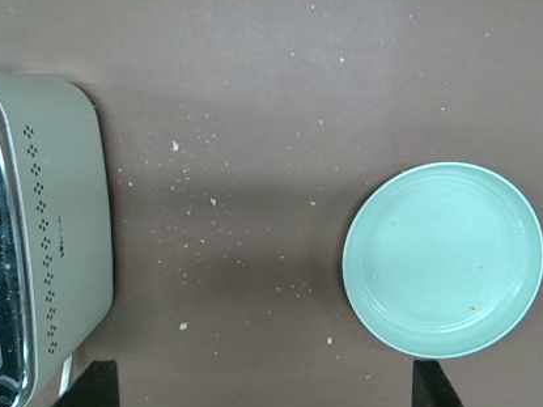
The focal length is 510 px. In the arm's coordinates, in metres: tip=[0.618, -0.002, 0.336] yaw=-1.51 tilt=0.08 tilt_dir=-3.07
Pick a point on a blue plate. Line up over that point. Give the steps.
Blue plate: pixel (444, 249)
Where the gripper would land: (288, 184)
Gap right in the picture ≈ 0.155 m
Gap up in the picture ≈ -0.068 m
Picture right, in the arm's axes = (cos(yaw), sin(yaw)) = (cos(-1.51), sin(-1.51)) = (0.061, -0.998)
Picture up, in the arm's axes = (-sin(yaw), cos(yaw)) = (0.998, 0.061)
Move = gap right × picture right + gap up × picture up = 0.155 × (0.061, -0.998) + (-0.068) × (0.998, 0.061) = (-0.058, -0.159) m
New position = tip + move = (0.618, -0.002) + (-0.058, -0.159) = (0.560, -0.161) m
Length of the move = √((-0.058)² + (-0.159)²) = 0.169 m
Lined up before the move (within 0.02 m)? 0.169 ≥ 0.02, so no
